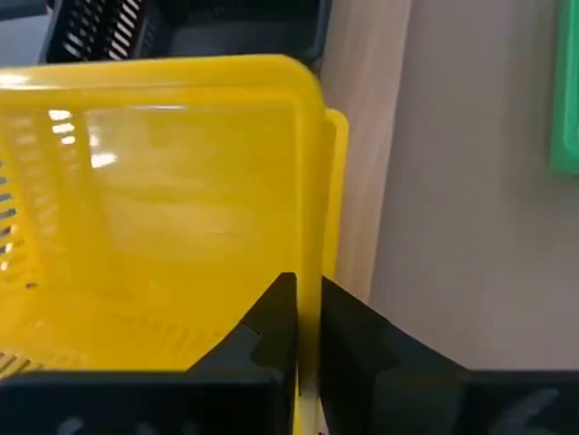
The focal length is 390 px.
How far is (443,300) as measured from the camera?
228mm

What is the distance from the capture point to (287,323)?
75mm

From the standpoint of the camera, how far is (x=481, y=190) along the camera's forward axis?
0.782ft

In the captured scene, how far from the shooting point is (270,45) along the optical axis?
0.305m

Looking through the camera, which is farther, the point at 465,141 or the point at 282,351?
the point at 465,141

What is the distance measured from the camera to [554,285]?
216 mm

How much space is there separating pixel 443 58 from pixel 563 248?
139 millimetres

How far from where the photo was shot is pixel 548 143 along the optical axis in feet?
0.773

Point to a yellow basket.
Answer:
(118,230)

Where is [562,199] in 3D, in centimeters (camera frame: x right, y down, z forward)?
(15.2, -1.0, 22.6)

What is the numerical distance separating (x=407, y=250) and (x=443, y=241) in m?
0.021

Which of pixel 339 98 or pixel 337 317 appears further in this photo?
pixel 339 98

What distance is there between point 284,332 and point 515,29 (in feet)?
0.907

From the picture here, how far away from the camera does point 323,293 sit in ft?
0.293

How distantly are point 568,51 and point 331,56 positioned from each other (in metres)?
0.123

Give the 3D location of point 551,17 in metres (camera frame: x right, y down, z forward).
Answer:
(0.164, -0.125, 0.254)

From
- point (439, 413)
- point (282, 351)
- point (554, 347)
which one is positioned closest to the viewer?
point (439, 413)

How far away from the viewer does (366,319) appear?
0.076m
